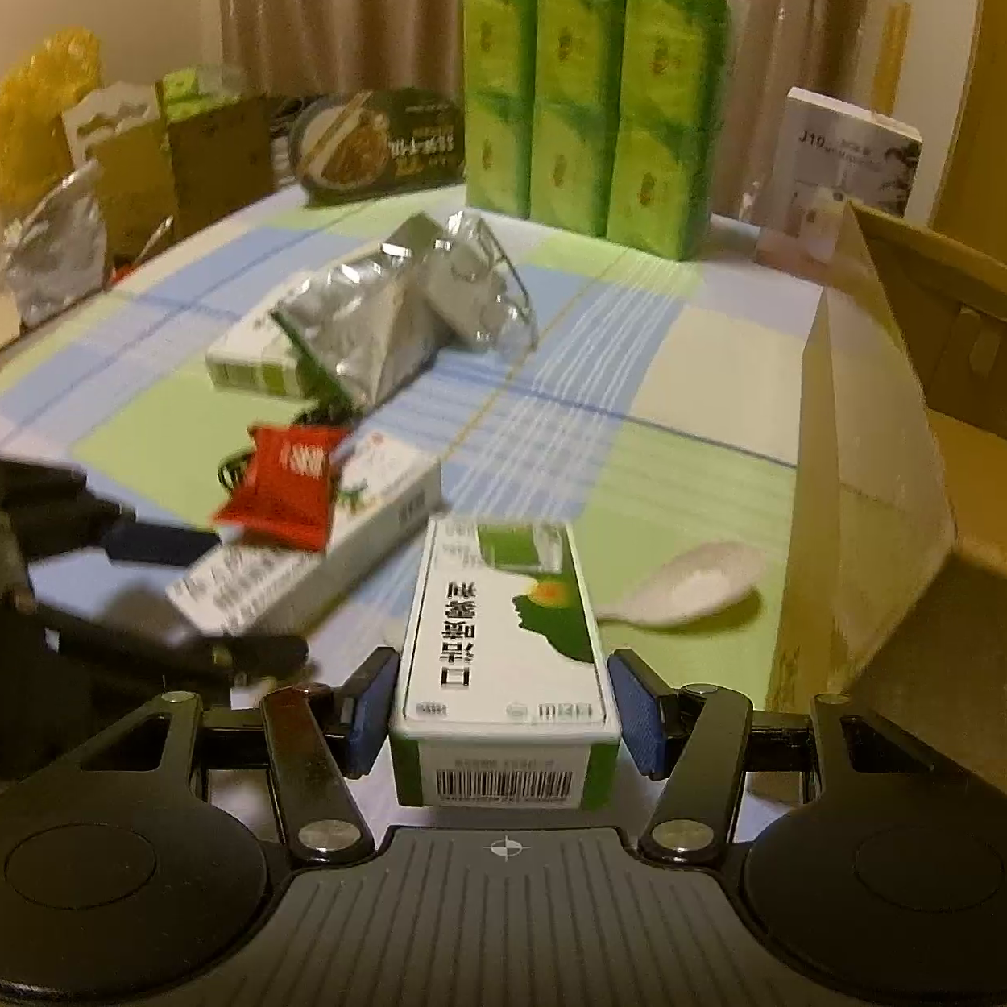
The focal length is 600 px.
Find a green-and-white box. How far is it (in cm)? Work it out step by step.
Location: (503, 645)
Edge pixels: (402, 661), (604, 669)
Size in the image = √((604 - 402)² + (669 - 661)²) = 202 px
Real size ≈ 4.4 cm
Depth = focal length · real size / size in the image = 600 · 4.4 / 202 = 13.1 cm
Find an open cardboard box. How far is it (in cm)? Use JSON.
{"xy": [991, 476], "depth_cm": 31.6}
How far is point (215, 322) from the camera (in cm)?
40.3
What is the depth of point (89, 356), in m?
0.376
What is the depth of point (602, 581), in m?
0.253
